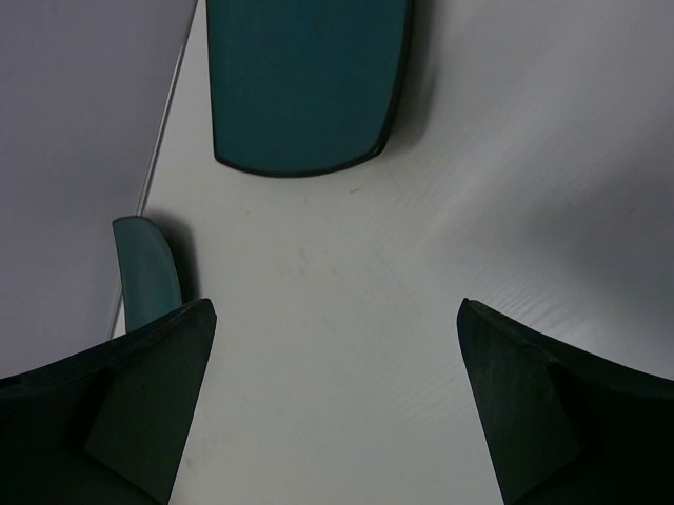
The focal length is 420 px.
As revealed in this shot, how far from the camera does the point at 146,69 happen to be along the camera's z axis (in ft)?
1.354

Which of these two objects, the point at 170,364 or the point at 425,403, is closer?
the point at 170,364

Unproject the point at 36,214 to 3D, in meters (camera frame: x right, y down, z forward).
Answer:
(-0.342, -0.042, 0.472)

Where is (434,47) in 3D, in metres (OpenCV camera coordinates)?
(0.048, -0.096, 0.194)

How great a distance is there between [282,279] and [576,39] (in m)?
0.224

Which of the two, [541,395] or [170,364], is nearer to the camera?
[541,395]

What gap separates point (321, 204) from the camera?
26.6 centimetres

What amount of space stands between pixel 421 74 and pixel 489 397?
15.2 cm

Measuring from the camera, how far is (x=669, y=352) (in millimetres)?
143

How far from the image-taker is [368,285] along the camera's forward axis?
24.5cm

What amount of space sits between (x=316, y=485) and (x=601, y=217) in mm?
269

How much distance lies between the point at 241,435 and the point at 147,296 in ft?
0.652

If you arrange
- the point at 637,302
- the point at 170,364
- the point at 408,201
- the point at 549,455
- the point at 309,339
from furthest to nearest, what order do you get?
the point at 309,339
the point at 408,201
the point at 637,302
the point at 170,364
the point at 549,455

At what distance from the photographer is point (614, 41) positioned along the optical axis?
0.144 m

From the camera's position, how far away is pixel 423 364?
0.222 meters

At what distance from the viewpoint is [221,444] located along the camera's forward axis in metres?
0.420

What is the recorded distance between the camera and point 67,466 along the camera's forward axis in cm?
7.0

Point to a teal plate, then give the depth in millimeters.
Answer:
(306, 85), 231 millimeters
